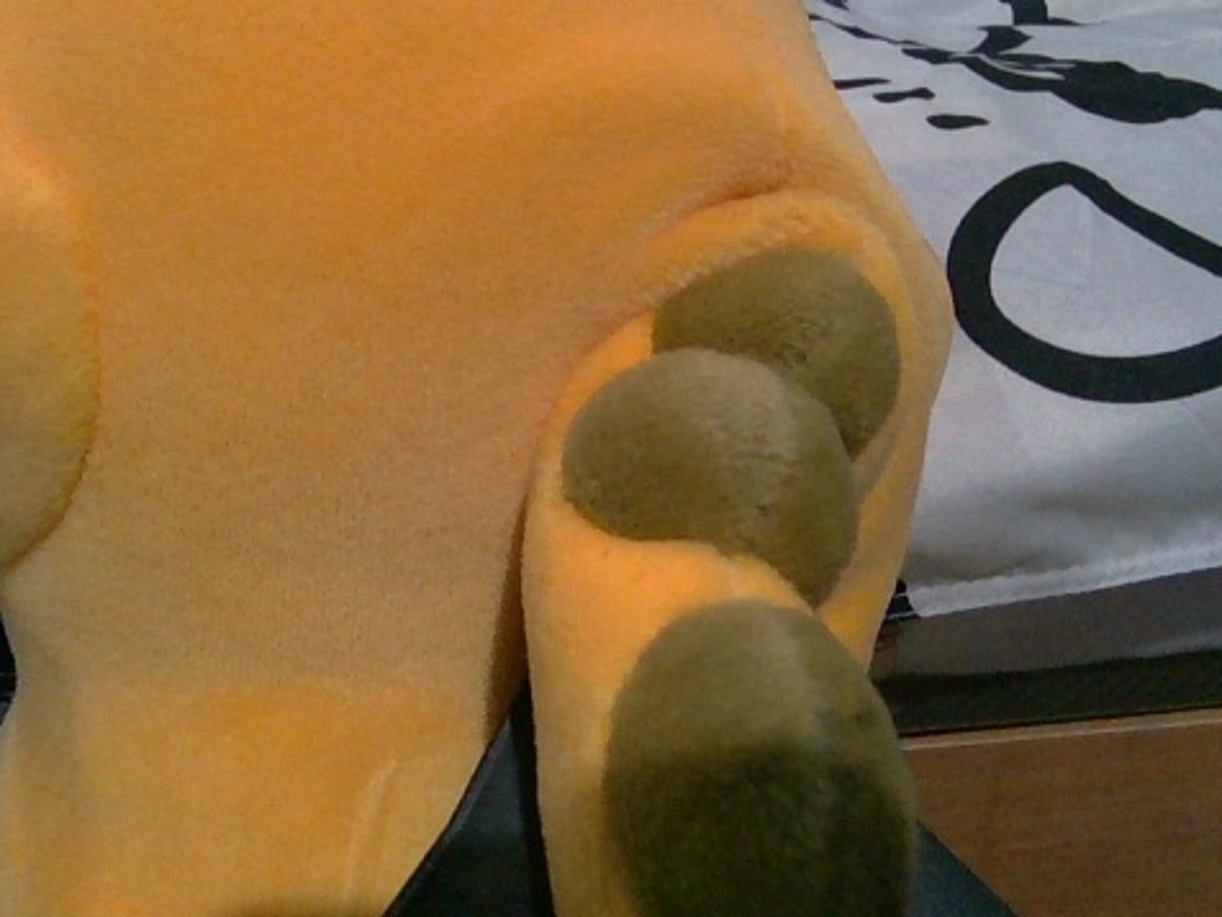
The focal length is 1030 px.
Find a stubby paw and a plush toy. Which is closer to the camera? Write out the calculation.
Stubby paw: at (758, 777), depth ≈ 5.5 cm
Plush toy: at (311, 193), depth ≈ 8.6 cm
Comparison: 5.5 < 8.6
Answer: stubby paw
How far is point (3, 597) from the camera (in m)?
0.09
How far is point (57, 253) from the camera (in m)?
0.09
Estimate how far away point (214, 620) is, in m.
0.09
